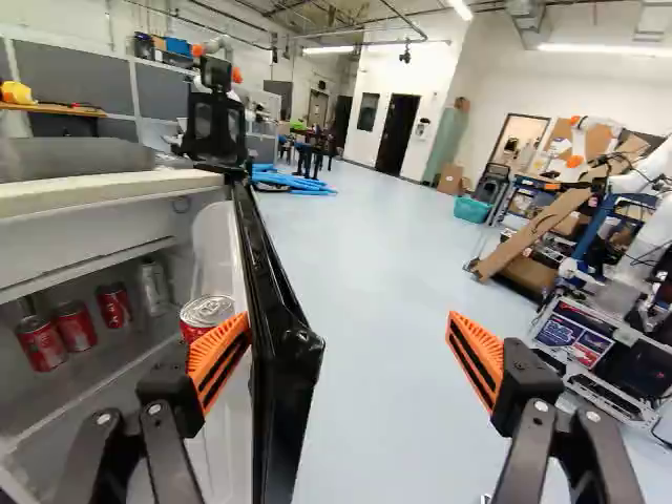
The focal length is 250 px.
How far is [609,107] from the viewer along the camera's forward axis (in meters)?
4.746

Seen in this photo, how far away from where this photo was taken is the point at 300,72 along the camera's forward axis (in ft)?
24.345

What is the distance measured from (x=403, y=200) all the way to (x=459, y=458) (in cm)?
420.1

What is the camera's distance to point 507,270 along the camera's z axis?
86.09 inches

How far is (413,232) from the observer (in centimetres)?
304.8

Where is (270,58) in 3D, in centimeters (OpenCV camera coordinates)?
(-213.0, -570.3, 689.2)

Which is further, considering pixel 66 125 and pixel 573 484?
pixel 66 125

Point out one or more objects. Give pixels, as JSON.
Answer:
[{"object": "glossy black flat fridge door", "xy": [287, 362]}]

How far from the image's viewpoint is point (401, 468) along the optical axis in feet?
2.627

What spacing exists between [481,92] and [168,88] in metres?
6.728

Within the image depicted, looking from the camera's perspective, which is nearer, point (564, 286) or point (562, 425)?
point (562, 425)

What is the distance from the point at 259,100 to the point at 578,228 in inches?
152.52

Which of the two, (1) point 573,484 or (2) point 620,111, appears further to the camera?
(2) point 620,111

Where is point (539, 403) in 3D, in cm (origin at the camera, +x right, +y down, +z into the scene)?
(8.2, 6.0, 10.5)

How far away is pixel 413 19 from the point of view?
5923 mm

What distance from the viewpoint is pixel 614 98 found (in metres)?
4.660

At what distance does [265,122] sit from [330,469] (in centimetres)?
296.7

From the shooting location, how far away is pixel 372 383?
1047mm
